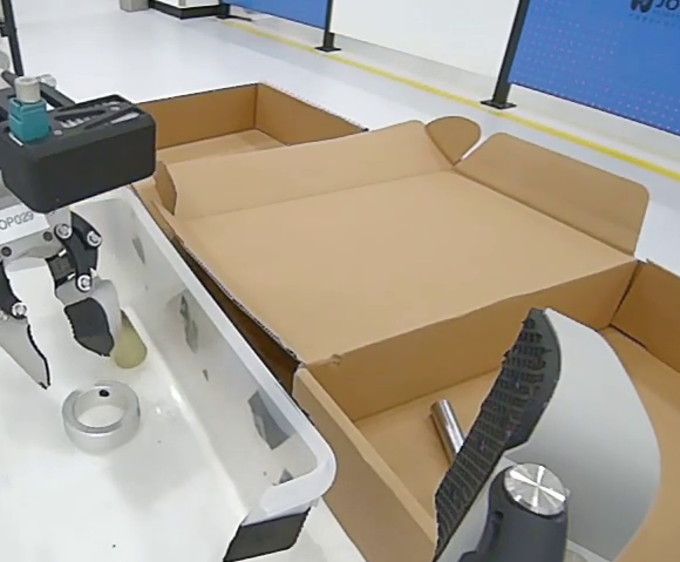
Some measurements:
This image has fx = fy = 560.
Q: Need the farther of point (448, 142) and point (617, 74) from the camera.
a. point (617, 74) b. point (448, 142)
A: a. point (617, 74)
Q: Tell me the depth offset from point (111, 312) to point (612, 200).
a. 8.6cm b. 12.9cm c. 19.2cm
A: c. 19.2cm
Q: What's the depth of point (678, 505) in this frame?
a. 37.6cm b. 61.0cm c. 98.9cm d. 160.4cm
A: a. 37.6cm
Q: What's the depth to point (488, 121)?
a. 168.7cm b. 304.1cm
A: b. 304.1cm
